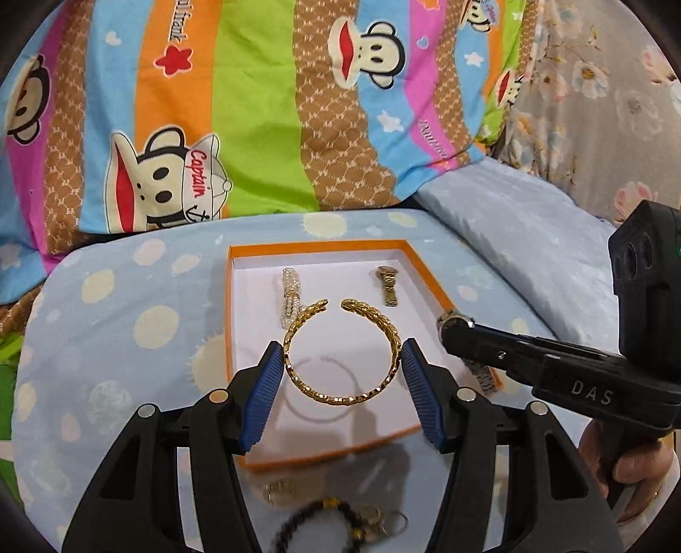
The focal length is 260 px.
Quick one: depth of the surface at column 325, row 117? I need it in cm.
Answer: 40.5 cm
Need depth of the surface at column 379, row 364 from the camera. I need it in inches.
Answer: 8.5 in
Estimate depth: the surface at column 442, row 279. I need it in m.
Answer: 0.319 m
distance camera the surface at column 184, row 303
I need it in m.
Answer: 0.223 m
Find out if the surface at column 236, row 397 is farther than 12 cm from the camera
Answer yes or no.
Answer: no
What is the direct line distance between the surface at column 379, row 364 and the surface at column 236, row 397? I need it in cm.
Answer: 16.0 cm
